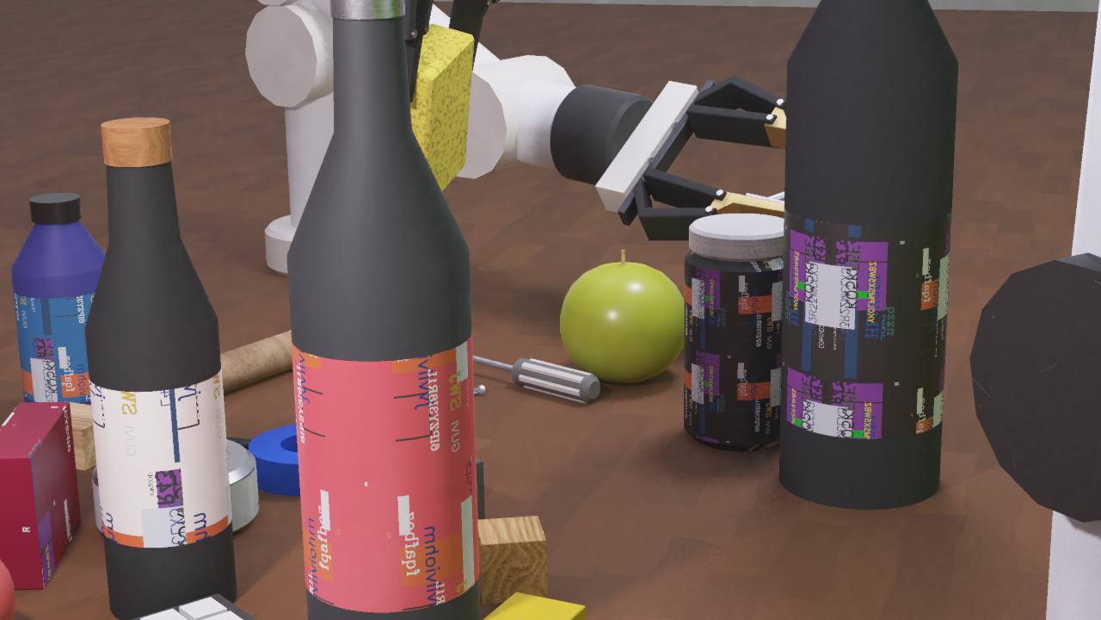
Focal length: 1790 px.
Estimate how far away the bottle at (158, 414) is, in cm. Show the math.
Actual size ≈ 22.5 cm
Edge pixels: (133, 118), (175, 605)
Size in the image = √((175 − 133)² + (605 − 118)²) = 489 px
Distance = focal length × actual size / size in the image = 1790 × 22.5 / 489 = 82.4 cm
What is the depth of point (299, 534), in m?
0.936
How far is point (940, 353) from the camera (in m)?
0.952
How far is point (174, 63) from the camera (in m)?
2.683
